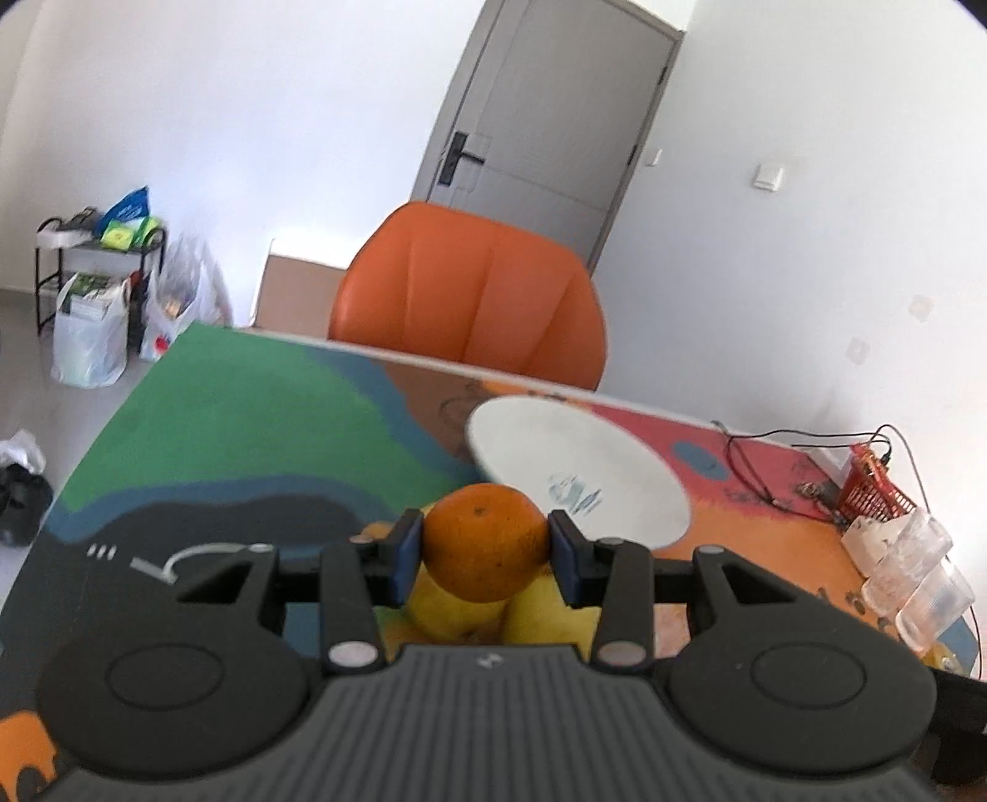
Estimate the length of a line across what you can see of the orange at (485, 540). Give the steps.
Actual span: about 3.8 cm
Edges: (485, 483), (485, 603)
Span in pixels = 603 - 483 = 120 px
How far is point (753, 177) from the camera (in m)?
1.13
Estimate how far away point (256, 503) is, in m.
0.26
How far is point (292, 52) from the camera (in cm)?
122.9
